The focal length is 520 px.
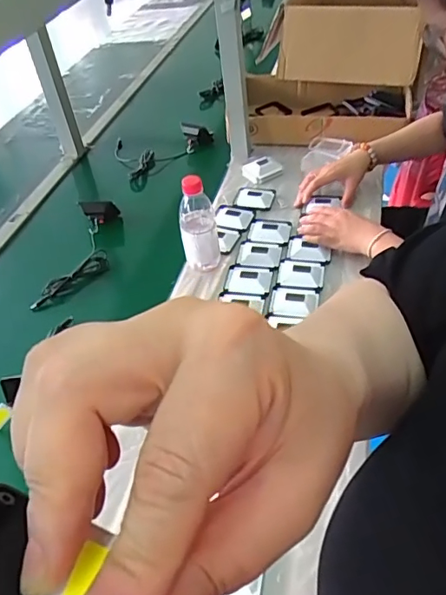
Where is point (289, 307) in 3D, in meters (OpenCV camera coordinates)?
(0.110, 0.017, 0.863)

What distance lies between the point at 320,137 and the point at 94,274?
2.051ft

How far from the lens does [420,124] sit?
1093 mm

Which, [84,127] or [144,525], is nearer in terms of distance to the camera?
[144,525]

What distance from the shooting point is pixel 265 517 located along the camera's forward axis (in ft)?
0.44

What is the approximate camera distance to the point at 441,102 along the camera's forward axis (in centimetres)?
178.6

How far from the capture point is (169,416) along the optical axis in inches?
4.87

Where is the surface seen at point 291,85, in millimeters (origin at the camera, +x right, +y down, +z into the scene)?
(183, -570, 1386)

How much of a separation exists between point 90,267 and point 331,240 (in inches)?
17.98

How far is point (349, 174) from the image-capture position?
1066mm

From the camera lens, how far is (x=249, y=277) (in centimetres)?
91.3

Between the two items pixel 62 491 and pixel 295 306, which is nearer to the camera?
pixel 62 491

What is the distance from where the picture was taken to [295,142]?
1.26 m

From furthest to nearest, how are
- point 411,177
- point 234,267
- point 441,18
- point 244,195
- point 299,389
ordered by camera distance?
point 411,177, point 244,195, point 234,267, point 441,18, point 299,389

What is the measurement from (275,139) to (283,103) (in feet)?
0.65

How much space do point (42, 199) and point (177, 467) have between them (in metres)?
1.17

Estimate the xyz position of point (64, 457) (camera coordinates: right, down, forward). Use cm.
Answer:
(-3.6, 3.6, 11.7)

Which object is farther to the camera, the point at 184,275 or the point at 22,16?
the point at 184,275

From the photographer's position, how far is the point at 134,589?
11.1cm

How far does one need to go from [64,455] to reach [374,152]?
1.08 metres

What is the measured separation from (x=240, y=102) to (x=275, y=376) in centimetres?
134.7

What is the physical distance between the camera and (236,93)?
1.33 metres

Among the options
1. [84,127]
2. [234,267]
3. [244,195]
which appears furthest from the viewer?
[84,127]
